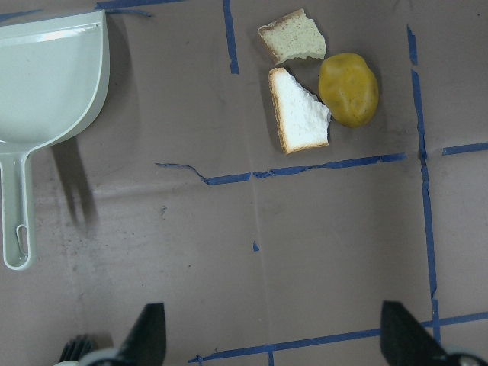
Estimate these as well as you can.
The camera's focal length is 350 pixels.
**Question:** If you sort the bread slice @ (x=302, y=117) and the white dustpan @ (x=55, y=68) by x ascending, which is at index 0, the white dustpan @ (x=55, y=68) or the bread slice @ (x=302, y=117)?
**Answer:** the white dustpan

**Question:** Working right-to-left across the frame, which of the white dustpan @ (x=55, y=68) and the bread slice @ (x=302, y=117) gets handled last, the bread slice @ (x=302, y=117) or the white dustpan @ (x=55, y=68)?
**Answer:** the white dustpan

